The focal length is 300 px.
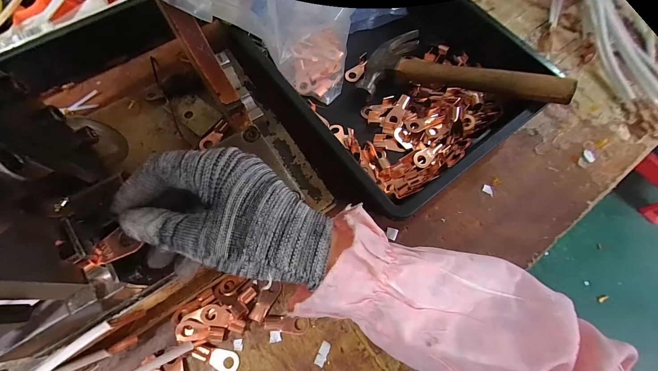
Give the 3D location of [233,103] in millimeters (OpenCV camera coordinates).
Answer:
(-82, -70, 257)

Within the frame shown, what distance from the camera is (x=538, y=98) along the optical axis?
0.968 ft

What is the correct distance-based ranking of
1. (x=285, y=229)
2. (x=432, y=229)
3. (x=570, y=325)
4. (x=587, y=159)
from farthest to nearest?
1. (x=587, y=159)
2. (x=432, y=229)
3. (x=570, y=325)
4. (x=285, y=229)

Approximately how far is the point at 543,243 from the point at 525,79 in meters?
0.173

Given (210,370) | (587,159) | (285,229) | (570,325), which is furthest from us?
(587,159)

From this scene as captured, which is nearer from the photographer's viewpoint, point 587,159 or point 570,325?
point 570,325

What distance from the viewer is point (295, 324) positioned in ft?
0.952

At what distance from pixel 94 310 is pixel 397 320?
0.668 feet

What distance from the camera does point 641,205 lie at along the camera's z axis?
112.2 cm

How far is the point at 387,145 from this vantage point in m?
0.356

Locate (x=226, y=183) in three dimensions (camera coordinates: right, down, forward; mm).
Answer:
(-56, -1, 166)

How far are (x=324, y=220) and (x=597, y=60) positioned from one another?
1.547 ft

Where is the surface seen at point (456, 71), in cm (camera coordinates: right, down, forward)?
(14.0, -12.5, 33.0)

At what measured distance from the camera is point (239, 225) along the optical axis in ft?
0.526

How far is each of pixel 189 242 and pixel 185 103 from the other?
0.814 feet

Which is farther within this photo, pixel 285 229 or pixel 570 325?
pixel 570 325

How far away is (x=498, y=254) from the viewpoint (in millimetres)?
312

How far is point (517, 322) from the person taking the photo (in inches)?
7.31

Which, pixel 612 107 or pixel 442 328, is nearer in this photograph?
pixel 442 328

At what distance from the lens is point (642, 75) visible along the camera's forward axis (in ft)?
1.307

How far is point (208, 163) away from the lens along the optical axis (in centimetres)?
16.9

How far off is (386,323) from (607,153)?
0.372 meters

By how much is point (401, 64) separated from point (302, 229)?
0.898 ft
